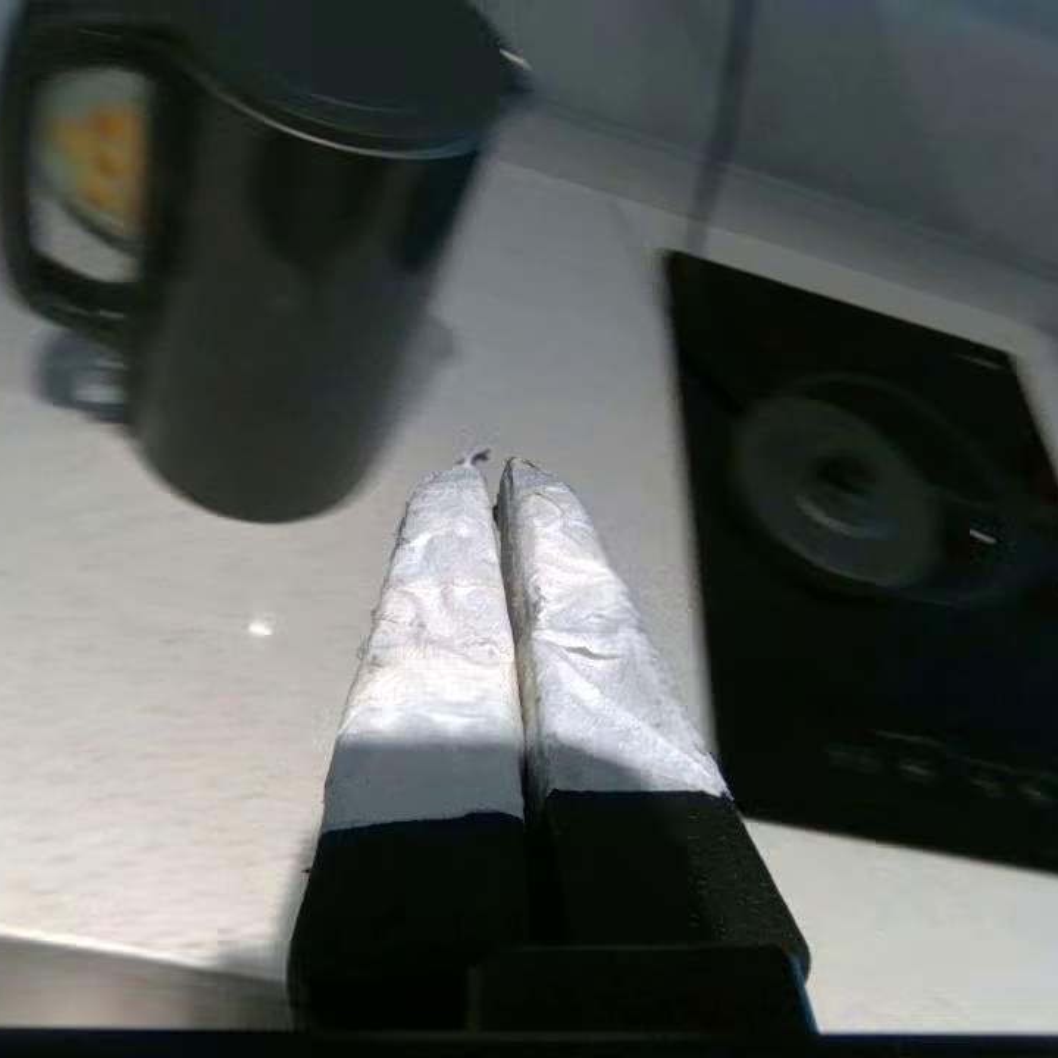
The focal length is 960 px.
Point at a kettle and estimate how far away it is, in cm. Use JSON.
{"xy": [238, 137], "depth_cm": 32.4}
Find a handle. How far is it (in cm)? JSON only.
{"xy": [62, 46], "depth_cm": 31.5}
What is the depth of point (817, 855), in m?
0.47
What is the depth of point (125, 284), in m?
0.42
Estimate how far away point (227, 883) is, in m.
0.39
